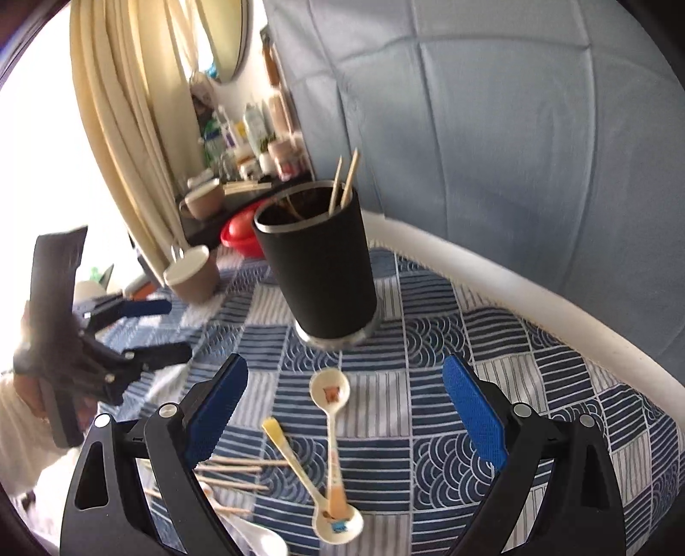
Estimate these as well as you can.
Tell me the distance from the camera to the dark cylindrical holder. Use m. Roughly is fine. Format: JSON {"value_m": 0.23}
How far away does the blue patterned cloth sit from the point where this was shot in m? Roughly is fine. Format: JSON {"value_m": 0.18}
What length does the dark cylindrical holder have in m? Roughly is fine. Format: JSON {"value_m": 0.19}
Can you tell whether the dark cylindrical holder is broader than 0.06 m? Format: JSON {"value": true}
